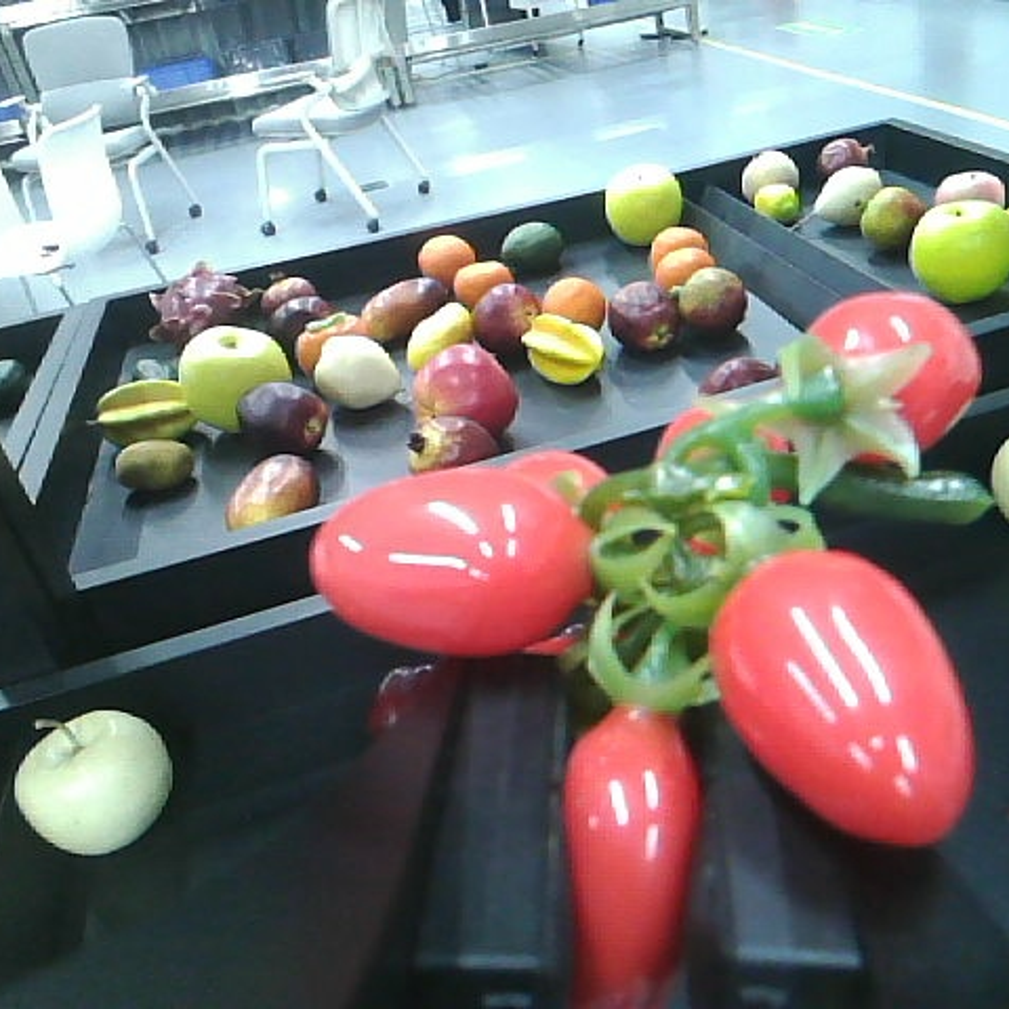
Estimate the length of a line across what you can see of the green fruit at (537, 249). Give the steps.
Physical span ≈ 8.0 cm
Opposite edges: (503, 240), (559, 256)
Span in pixels = √((559 − 503)² + (256 − 240)²) = 58 px
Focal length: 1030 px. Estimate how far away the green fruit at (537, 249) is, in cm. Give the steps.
Distance = focal length × physical span / span in pixels = 1030 × 8.0 / 58 = 142.1 cm
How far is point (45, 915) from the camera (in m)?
0.604
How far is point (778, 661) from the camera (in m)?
0.094
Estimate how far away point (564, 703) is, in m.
0.106
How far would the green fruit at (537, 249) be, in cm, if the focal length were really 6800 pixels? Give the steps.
Distance = focal length × physical span / span in pixels = 6800 × 8.0 / 58 = 937.9 cm
